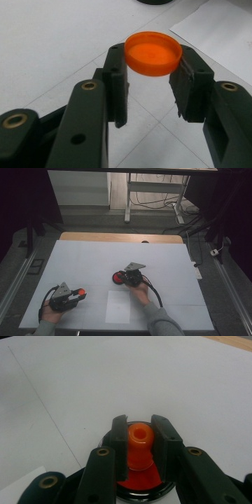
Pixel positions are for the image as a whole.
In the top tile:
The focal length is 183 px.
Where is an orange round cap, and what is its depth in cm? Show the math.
Location: (153, 54)
Edges: (124, 53), (182, 53)
Span in pixels = 182 - 124 = 58 px
True span ≈ 3.2 cm
Distance = focal length * true span / span in pixels = 183 * 3.2 / 58 = 10.1 cm
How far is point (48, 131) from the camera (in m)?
0.070
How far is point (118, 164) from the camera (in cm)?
13.8
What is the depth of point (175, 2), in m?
0.252
